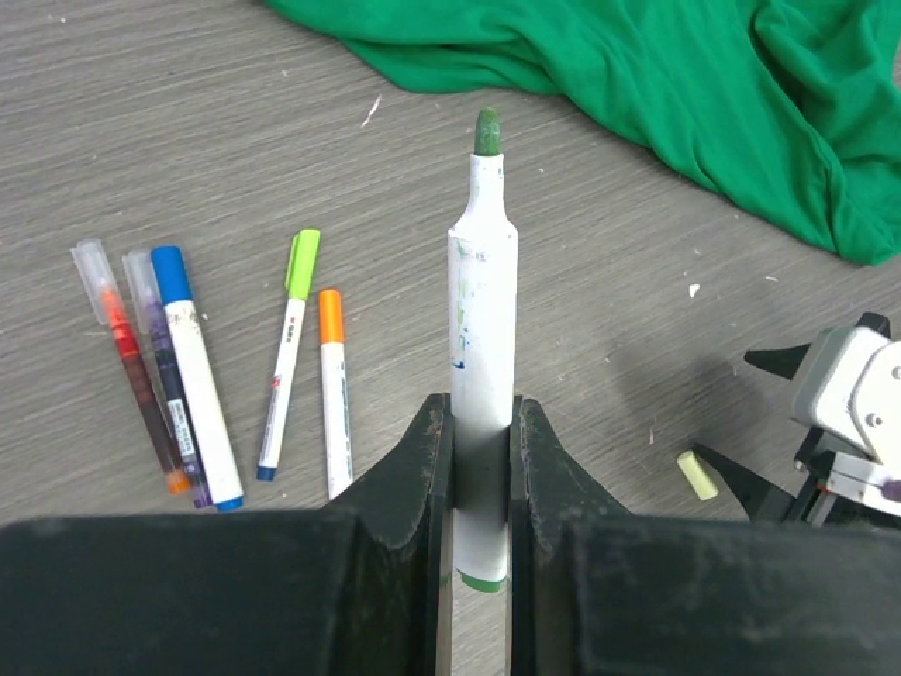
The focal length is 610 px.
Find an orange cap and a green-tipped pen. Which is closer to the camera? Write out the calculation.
Orange cap: pixel (330, 296), depth ≈ 34.2 cm
Green-tipped pen: pixel (487, 140), depth ≈ 9.8 cm
Depths: 9.8 < 34.2
Closer to the camera: green-tipped pen
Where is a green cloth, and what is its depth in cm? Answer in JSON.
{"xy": [745, 85], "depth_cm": 43.7}
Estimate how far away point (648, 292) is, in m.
0.404
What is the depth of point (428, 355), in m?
0.361
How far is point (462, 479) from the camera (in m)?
0.125
